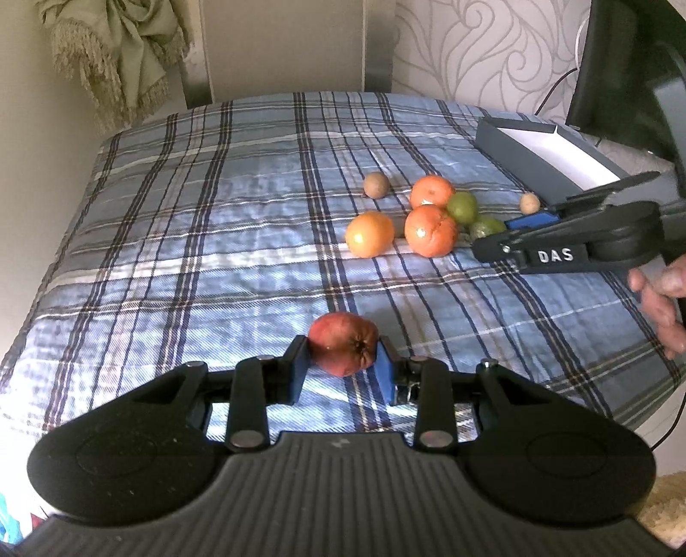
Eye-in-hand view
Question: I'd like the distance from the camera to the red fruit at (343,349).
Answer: ~13.7 centimeters.

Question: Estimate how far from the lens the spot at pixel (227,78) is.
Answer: ~48.7 centimeters.

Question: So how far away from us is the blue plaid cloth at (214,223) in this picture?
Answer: ~26.2 centimeters.

